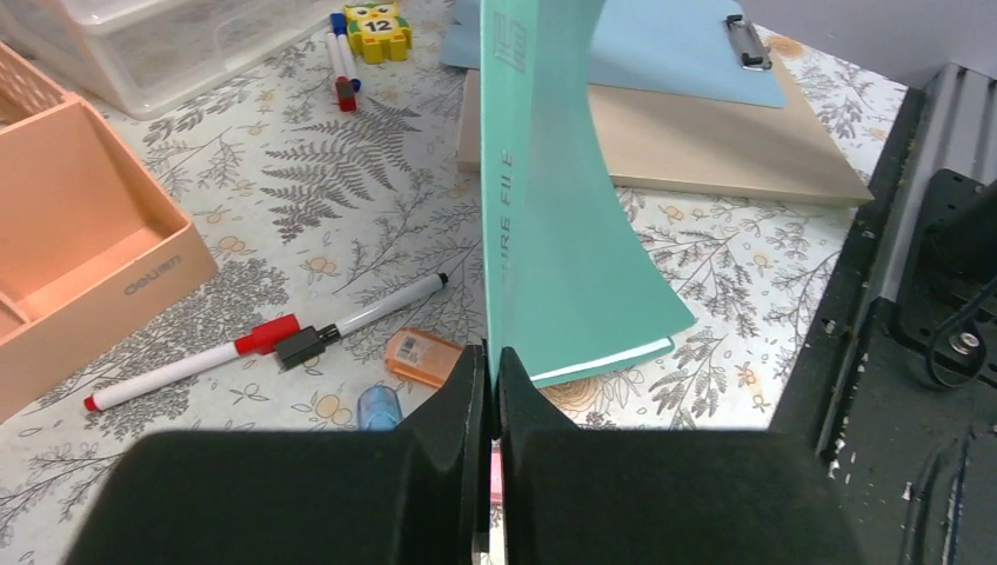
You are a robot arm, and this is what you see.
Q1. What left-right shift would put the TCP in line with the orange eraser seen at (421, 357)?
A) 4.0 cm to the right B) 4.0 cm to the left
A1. B) 4.0 cm to the left

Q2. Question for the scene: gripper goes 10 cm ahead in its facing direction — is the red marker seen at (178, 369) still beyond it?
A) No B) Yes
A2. A) No

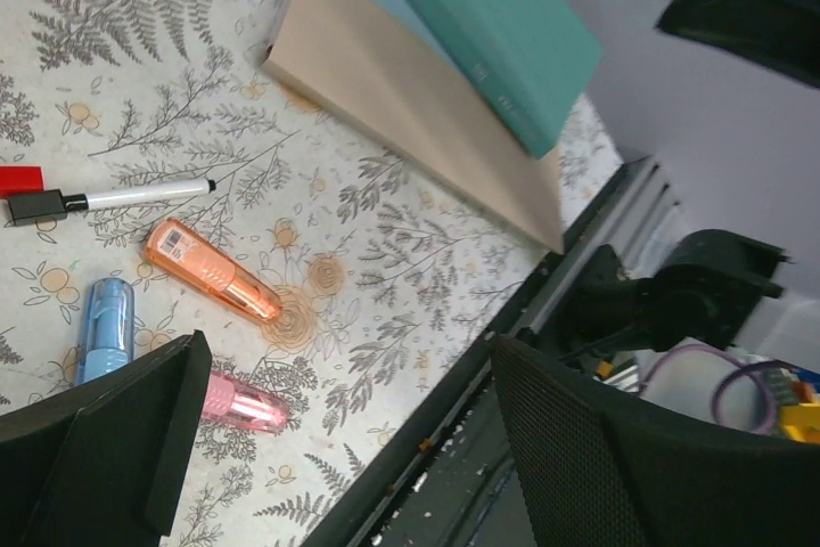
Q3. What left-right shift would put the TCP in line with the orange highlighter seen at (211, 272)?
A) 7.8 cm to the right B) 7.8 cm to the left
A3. B) 7.8 cm to the left

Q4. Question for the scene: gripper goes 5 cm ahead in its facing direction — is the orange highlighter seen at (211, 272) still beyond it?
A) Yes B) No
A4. A) Yes

